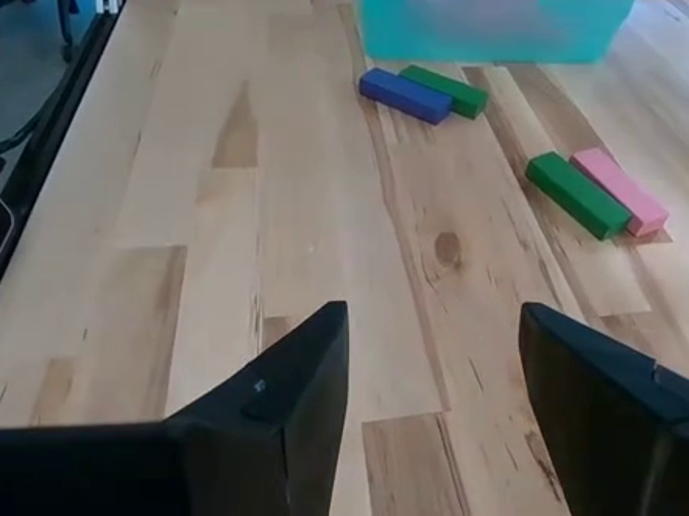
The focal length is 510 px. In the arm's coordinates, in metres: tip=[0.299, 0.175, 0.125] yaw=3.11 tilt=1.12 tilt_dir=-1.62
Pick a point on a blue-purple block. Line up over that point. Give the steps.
Blue-purple block: pixel (402, 94)
Spot straight below the gripper: (409, 509)
Error right in the image ≈ -0.003 m
Error up in the image ≈ 0.296 m
Image right, in the arm's axes = (cos(yaw), sin(yaw)) = (cos(3.11), sin(3.11)) = (-1.000, 0.032)
Image up, in the arm's axes = (-sin(yaw), cos(yaw)) = (-0.032, -1.000)
Move = error right × image right + error up × image up = -0.003 × (-1.000, 0.032) + 0.296 × (-0.032, -1.000) = (-0.006, -0.296) m
Goal = tip + move = (0.299, 0.175) + (-0.006, -0.296) = (0.293, -0.121) m
Length of the move = √((-0.006)² + (-0.296)²) = 0.296 m
Already lined up (within 0.02 m)? 0.296 ≥ 0.02, so no
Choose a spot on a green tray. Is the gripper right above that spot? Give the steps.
Green tray: pixel (491, 25)
Spot straight below the gripper: (409, 509)
Error right in the image ≈ 0.076 m
Error up in the image ≈ 0.388 m
Image right, in the arm's axes = (cos(yaw), sin(yaw)) = (cos(3.11), sin(3.11)) = (-1.000, 0.032)
Image up, in the arm's axes = (-sin(yaw), cos(yaw)) = (-0.032, -1.000)
Move = error right × image right + error up × image up = 0.076 × (-1.000, 0.032) + 0.388 × (-0.032, -1.000) = (-0.088, -0.386) m
Goal = tip + move = (0.299, 0.175) + (-0.088, -0.386) = (0.211, -0.211) m
Length of the move = √((-0.088)² + (-0.386)²) = 0.396 m
Lined up (within 0.02 m)? 0.396 ≥ 0.02, so no
